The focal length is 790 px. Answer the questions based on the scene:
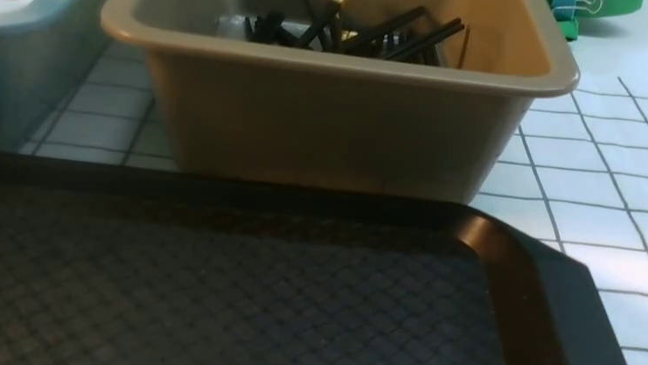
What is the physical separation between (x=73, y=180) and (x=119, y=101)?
11.2 cm

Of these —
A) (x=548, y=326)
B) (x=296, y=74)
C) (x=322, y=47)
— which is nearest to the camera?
(x=548, y=326)

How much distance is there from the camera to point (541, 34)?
43.1 cm

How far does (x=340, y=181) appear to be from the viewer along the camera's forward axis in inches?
17.13

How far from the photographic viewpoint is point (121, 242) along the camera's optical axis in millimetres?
370

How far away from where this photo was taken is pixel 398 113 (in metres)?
0.389

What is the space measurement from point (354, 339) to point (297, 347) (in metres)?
0.025

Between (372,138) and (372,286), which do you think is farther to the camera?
(372,138)

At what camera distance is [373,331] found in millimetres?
332

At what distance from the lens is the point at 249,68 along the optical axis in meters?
0.373

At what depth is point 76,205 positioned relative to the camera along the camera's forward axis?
1.290 feet

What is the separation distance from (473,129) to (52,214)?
8.20 inches

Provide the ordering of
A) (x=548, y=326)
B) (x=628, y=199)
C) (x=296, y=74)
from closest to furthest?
(x=548, y=326)
(x=296, y=74)
(x=628, y=199)

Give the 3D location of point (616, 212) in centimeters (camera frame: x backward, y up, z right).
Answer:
(-45.8, -1.7, 17.1)

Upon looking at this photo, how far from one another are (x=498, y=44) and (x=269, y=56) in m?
0.194

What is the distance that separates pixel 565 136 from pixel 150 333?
1.077ft

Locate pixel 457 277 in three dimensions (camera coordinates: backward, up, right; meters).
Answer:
(-0.370, -0.045, 0.063)

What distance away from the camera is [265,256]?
1.213 ft

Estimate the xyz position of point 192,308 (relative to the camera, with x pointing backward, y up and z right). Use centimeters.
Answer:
(-33.6, -5.3, -5.5)

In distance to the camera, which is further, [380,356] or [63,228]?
[63,228]

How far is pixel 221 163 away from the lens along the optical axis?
16.93 inches

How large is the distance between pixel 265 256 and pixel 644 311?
0.188m
